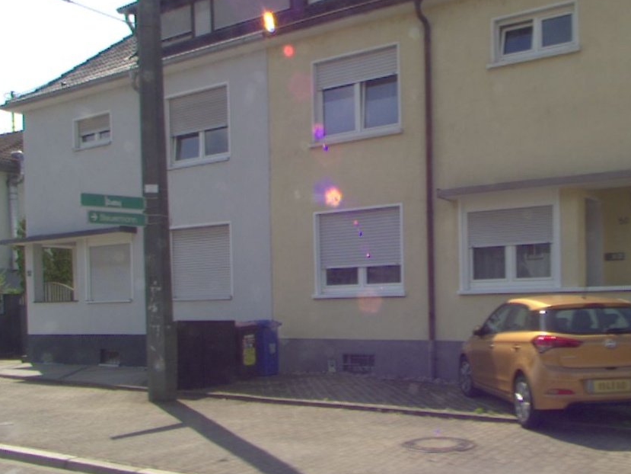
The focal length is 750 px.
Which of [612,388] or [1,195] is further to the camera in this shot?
[1,195]

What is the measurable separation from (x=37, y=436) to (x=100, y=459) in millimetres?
1838

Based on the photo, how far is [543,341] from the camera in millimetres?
8195

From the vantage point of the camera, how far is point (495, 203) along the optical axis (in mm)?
12796

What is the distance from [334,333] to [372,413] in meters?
4.97

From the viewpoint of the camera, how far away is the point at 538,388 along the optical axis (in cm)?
804

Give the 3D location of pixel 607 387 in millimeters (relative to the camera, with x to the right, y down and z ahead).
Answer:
(3231, 1588, 7895)

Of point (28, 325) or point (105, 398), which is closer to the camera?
point (105, 398)

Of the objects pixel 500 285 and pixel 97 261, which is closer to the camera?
pixel 500 285

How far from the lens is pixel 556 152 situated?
12097 millimetres

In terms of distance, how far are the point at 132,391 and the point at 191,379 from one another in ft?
3.89

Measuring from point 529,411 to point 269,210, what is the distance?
27.9 ft

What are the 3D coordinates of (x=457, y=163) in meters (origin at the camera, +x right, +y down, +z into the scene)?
(2.53, -1.25, 13.21)

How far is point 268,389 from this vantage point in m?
12.5

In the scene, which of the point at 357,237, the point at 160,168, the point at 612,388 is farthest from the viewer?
the point at 357,237

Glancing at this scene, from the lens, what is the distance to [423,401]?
34.8 ft

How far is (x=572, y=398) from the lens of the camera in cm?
787

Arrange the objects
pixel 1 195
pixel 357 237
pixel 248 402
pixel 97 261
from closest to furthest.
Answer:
pixel 248 402, pixel 357 237, pixel 97 261, pixel 1 195

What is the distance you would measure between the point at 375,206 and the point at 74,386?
6.52 metres

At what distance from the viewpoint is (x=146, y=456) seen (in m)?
7.74

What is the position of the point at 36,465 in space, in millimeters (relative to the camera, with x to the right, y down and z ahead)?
(-2920, 2308, 7979)

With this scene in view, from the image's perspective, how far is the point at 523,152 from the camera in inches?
491

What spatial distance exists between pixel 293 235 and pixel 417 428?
7.32 meters
